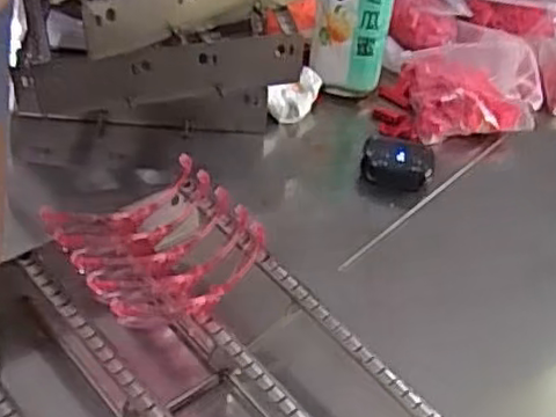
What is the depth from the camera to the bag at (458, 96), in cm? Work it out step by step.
Edge pixels: (375, 109), (541, 84)
Physical span across the line of sight ≈ 19.0 cm
Span in the image = √((541 − 375)² + (109 − 84)²) = 168 px
Focal length ≈ 760 px
Depth = focal length × physical span / span in the image = 760 × 19.0 / 168 = 86.0 cm
